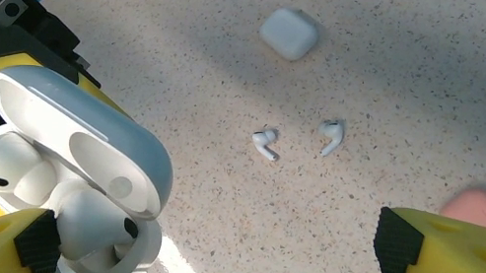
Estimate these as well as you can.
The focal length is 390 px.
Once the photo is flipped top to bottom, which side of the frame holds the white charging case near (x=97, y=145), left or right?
Left
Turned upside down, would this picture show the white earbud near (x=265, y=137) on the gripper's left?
Yes
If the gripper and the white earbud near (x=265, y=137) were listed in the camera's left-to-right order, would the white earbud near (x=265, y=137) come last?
Yes
